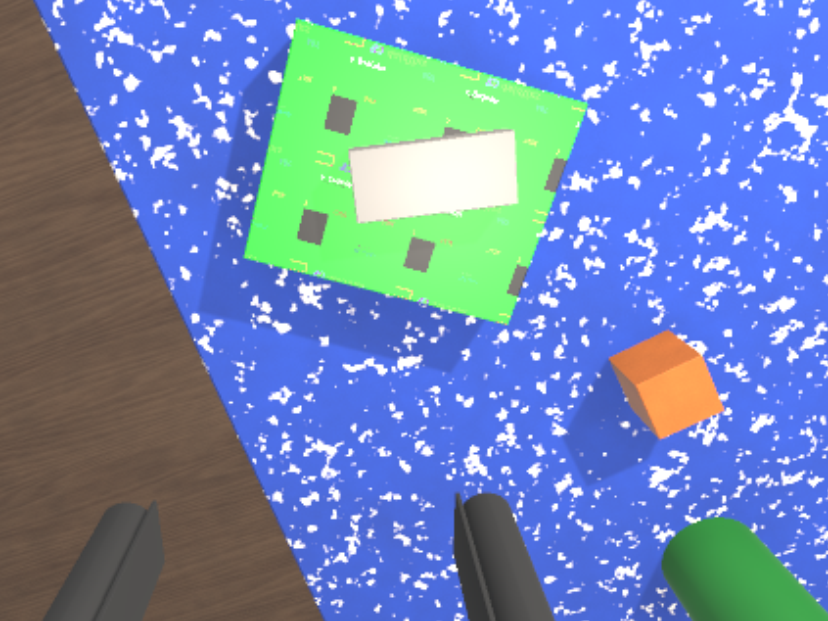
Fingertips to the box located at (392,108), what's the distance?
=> 223 mm
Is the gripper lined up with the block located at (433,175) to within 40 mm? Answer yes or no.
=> no
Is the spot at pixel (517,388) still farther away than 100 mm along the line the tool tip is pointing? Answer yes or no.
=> yes
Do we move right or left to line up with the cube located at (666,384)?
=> right
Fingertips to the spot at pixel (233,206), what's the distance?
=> 248 mm
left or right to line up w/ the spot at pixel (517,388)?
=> right
